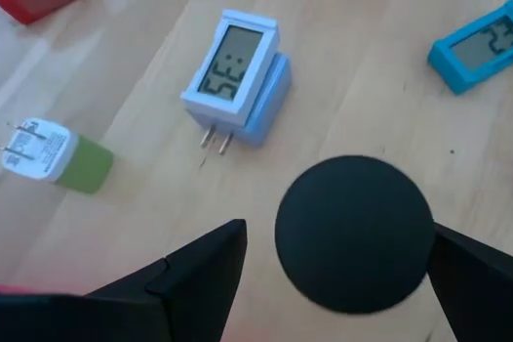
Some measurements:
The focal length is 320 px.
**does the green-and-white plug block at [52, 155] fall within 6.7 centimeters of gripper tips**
no

